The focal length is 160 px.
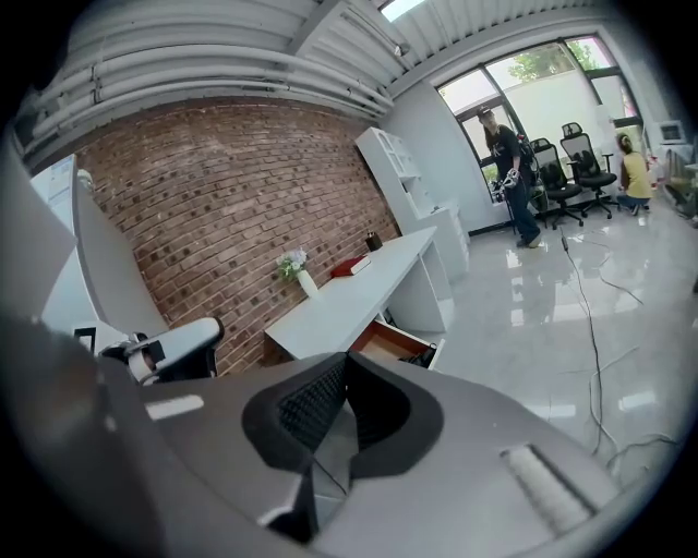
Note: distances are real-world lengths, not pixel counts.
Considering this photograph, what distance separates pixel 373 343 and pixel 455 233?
1.49 metres

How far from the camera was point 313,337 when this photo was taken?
55.2cm

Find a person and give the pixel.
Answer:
(514, 173)

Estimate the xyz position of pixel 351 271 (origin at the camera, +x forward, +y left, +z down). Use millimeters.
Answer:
(989, -6, 0)

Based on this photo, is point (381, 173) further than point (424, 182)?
No

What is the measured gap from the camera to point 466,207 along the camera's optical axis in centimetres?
225.4

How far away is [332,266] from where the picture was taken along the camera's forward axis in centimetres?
123.5

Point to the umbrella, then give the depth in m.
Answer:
[426, 356], 0.518 m

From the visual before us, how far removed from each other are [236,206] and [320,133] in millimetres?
1204

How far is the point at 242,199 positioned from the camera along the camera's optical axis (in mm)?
853

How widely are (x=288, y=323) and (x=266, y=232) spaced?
560mm

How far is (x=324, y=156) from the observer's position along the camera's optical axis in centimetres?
135.7

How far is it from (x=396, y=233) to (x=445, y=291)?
940 millimetres

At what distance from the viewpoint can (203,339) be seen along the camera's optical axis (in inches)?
4.96

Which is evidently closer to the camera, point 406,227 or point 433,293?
point 433,293

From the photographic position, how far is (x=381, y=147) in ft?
4.94

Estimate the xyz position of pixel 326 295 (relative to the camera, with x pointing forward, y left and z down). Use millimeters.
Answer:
(906, 134, 133)

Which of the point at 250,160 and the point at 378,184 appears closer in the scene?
the point at 250,160

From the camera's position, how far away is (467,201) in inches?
86.47

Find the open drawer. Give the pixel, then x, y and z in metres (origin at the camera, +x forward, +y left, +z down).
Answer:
(395,344), at (0.669, -0.193, 0.317)
